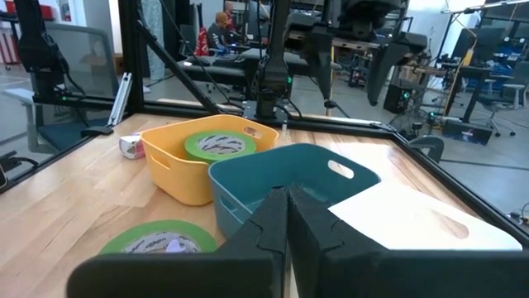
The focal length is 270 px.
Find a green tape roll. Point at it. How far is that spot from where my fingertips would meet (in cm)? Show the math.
Where the fingertips would meet: pixel (288, 195), depth ≈ 10.9 cm
Green tape roll: pixel (212, 146), depth ≈ 43.3 cm
Forward = object depth - fingertip depth = 43.3 - 10.9 = 32.4 cm
Right of the fingertips ≈ -9.2 cm
Down from the fingertips ≈ -2.5 cm
Straight-line distance = √(forward² + right² + down²) = √(32.4² + (-9.2)² + (-2.5)²) = 33.8 cm
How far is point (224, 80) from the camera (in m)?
1.202
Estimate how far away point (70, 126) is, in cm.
77.7
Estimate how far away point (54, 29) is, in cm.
145.2
